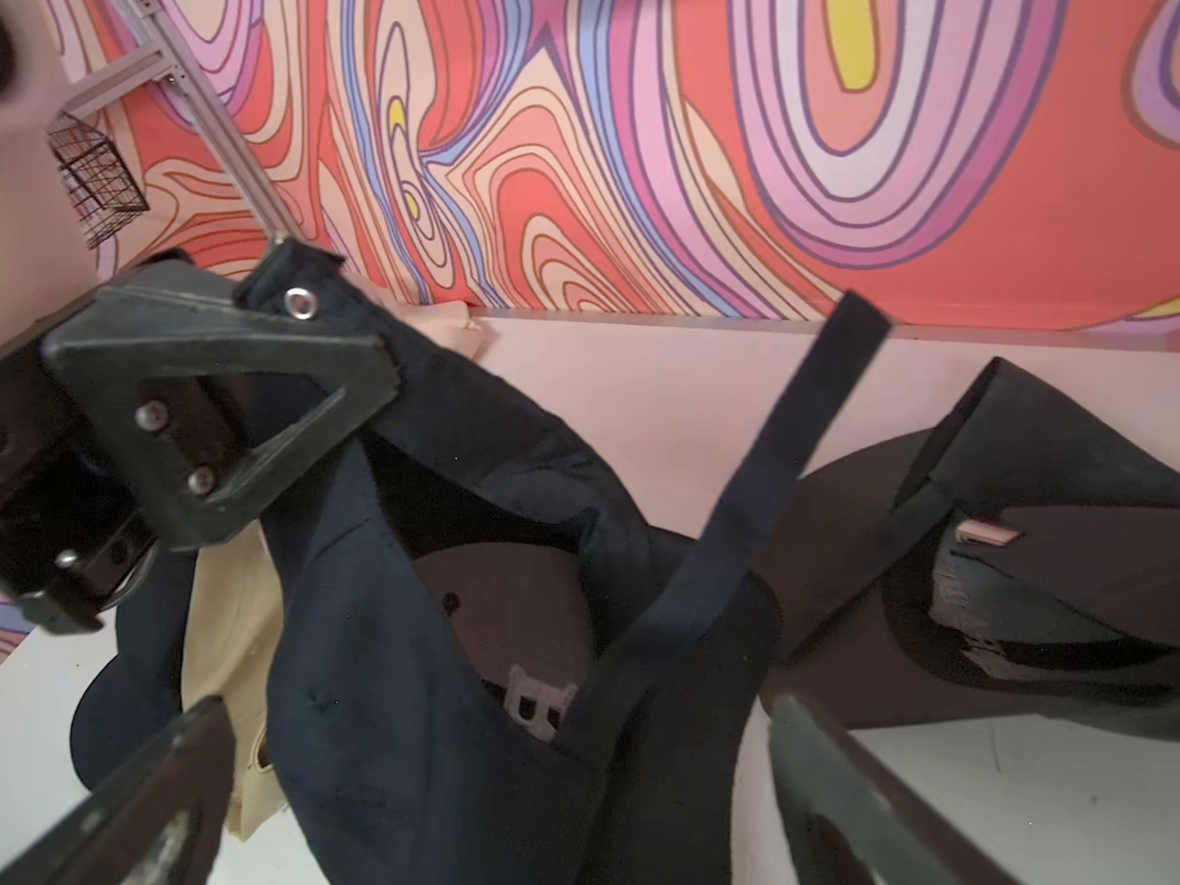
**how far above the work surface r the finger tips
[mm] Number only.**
278

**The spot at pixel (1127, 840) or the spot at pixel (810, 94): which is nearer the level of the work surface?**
spot at pixel (1127, 840)

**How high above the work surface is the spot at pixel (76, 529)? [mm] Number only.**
295

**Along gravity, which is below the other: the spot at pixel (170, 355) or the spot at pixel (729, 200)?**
spot at pixel (729, 200)

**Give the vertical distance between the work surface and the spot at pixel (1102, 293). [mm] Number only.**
21

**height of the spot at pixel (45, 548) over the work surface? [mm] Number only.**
298

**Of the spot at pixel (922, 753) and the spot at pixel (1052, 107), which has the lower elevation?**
spot at pixel (922, 753)

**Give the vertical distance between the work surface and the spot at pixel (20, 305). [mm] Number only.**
343

